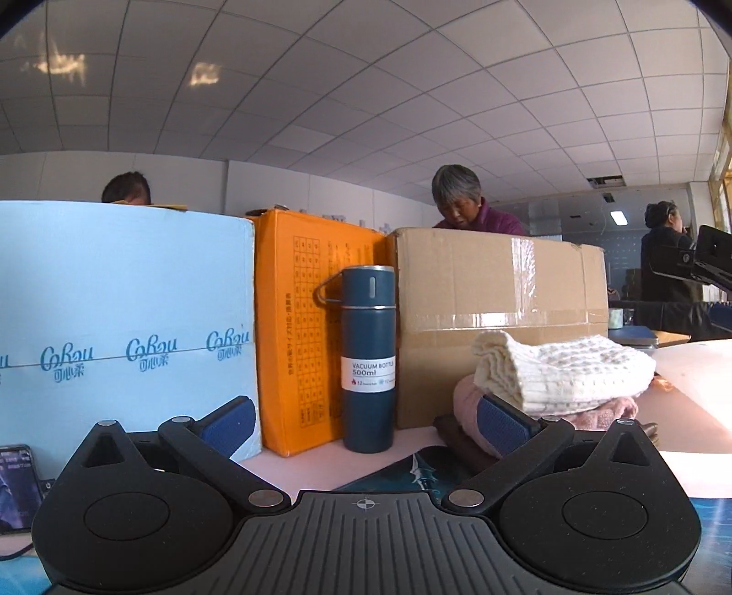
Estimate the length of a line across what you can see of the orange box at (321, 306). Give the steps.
Physical size ≈ 28.5 cm
Opposite edges: (318, 217), (327, 442)
Size in pixels = √((327 - 318)² + (442 - 217)²) = 225 px
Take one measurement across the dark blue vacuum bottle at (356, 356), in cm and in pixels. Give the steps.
Physical size ≈ 22.3 cm
Opposite edges: (355, 266), (359, 452)
Size in pixels = √((359 - 355)² + (452 - 266)²) = 186 px
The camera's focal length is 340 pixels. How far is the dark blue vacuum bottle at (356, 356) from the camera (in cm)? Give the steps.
Distance = focal length × physical size / size in pixels = 340 × 22.3 / 186 = 40.8 cm
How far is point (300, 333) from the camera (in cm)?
39.2
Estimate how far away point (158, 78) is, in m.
1.809
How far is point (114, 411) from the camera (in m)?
0.239
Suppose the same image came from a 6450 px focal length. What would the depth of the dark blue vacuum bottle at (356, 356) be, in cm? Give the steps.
Distance = focal length × physical size / size in pixels = 6450 × 22.3 / 186 = 773.3 cm
